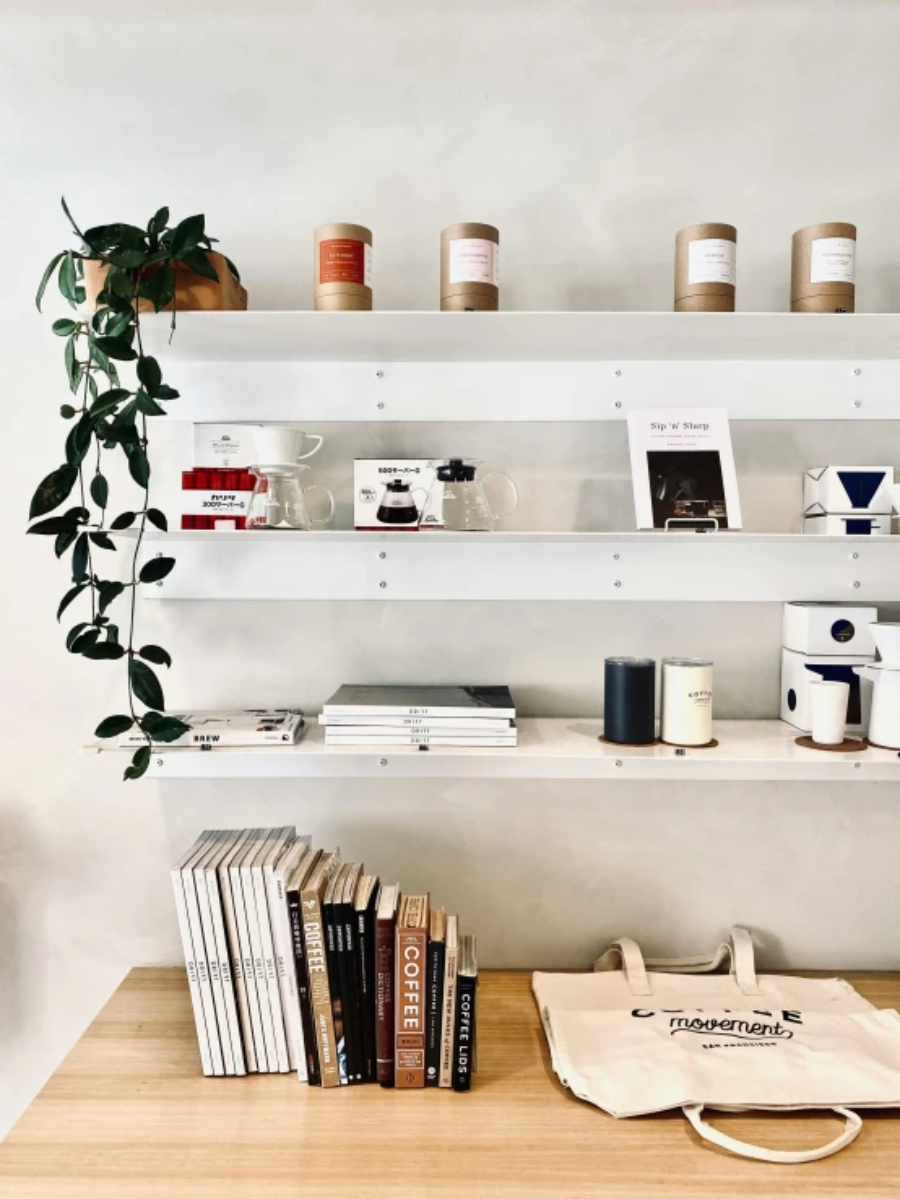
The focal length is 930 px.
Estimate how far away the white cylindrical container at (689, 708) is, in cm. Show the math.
Opposite edges: (686, 659), (686, 747)
Physical size: about 13.5 cm
Size in the image = 747 - 659 = 88 px
Depth = focal length * physical size / size in the image = 930 * 13.5 / 88 = 142.7 cm
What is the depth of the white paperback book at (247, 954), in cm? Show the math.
Opposite edges: (247, 840), (254, 1070)
Physical size: about 32.9 cm
Size in the image = sqrt((254 - 247)^2 + (1070 - 840)^2) = 230 px
Depth = focal length * physical size / size in the image = 930 * 32.9 / 230 = 133.0 cm
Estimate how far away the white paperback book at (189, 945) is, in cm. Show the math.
Opposite edges: (192, 848), (204, 1075)
Physical size: about 32.6 cm
Size in the image = sqrt((204 - 192)^2 + (1075 - 848)^2) = 227 px
Depth = focal length * physical size / size in the image = 930 * 32.6 / 227 = 133.6 cm
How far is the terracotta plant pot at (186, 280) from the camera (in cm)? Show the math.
Opposite edges: (83, 283), (239, 282)
Physical size: about 22.7 cm
Size in the image = sqrt((239 - 83)^2 + (283 - 282)^2) = 156 px
Depth = focal length * physical size / size in the image = 930 * 22.7 / 156 = 135.3 cm
